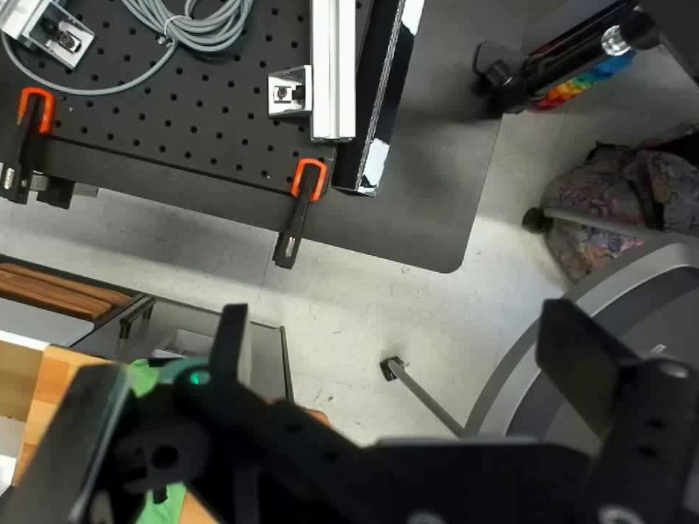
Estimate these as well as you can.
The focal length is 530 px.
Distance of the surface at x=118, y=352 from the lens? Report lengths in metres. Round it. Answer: 0.73 metres or so.
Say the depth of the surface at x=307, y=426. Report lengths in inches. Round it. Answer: Its depth is about 4 inches.
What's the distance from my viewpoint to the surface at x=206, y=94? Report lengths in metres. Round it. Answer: I'd say 0.50 metres.
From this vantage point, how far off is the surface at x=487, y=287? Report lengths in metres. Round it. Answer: It's about 1.31 metres away.
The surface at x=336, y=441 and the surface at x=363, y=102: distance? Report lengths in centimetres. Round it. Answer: The distance is about 45 centimetres.
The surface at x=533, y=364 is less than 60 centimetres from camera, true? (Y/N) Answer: N
